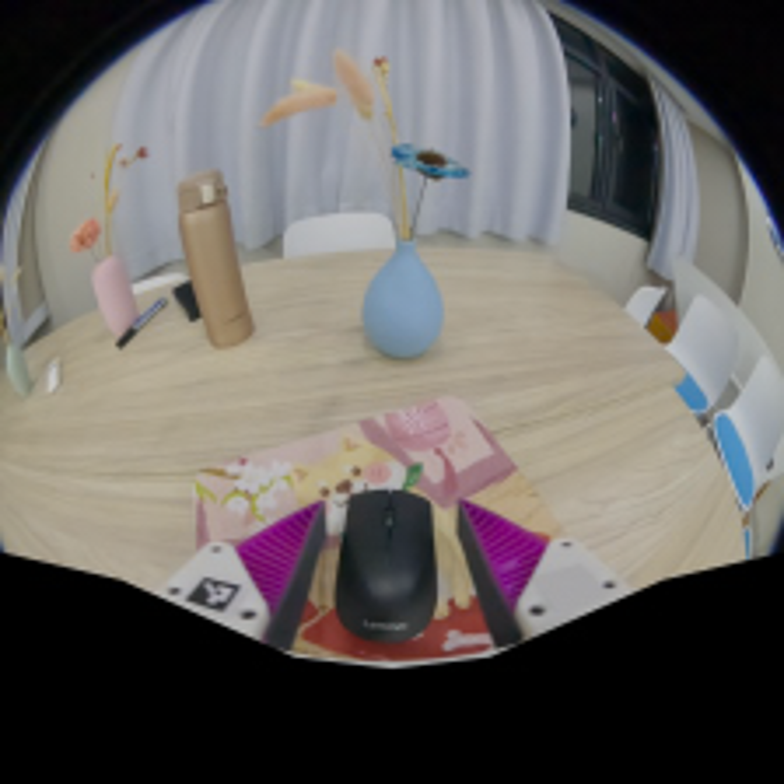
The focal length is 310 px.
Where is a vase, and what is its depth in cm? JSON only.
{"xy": [404, 306], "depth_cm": 27.7}
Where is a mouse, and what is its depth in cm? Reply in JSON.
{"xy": [386, 575], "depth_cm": 14.0}
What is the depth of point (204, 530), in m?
0.18
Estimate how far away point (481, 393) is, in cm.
30.2
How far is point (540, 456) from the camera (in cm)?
24.8
